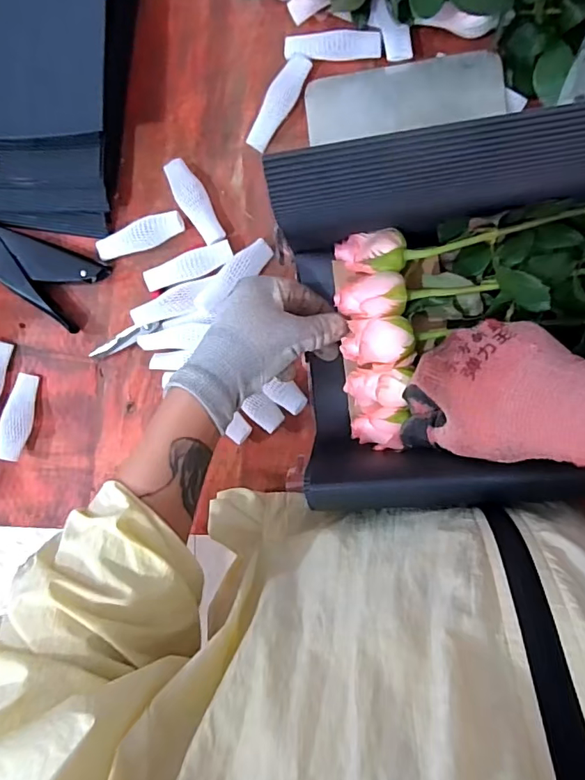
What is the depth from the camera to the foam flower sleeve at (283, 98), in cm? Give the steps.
Edges: (303, 55), (255, 150)
True size parallel to the image plane ≈ 9.9 cm
Apparent size = √((303 − 255)² + (150 − 55)²) = 106 px
Focal length ≈ 490 px
Depth = focal length × true size / apparent size = 490 × 9.9 / 106 = 45.8 cm
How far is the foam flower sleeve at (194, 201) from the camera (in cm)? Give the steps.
Edges: (169, 161), (218, 242)
True size parallel to the image plane ≈ 9.0 cm
Apparent size = √((218 − 169)² + (242 − 161)²) = 95 px
Depth = focal length × true size / apparent size = 490 × 9.0 / 95 = 46.4 cm
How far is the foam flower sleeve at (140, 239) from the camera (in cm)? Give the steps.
Edges: (97, 253), (183, 219)
True size parallel to the image plane ≈ 8.9 cm
Apparent size = √((183 − 97)² + (253 − 219)²) = 92 px
Depth = focal length × true size / apparent size = 490 × 8.9 / 92 = 47.4 cm
